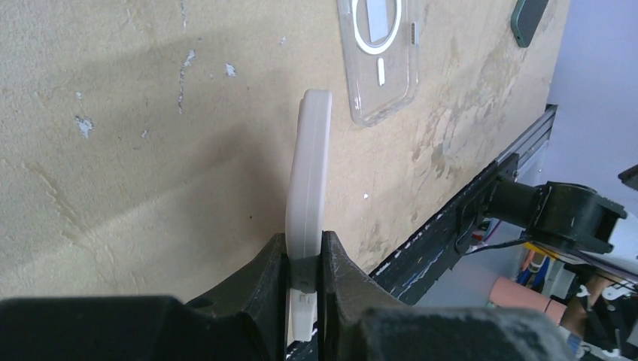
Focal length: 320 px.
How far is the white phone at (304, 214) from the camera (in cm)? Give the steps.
Physical size ~ 1.2 cm
Endpoints: (286, 214), (323, 216)
Apparent size = sqrt((323 - 286)**2 + (216 - 214)**2) = 37 px
Depth = focal length * physical size / apparent size = 320 * 1.2 / 37 = 10.4 cm
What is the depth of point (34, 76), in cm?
11.8
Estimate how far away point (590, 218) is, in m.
0.40
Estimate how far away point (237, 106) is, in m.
0.18
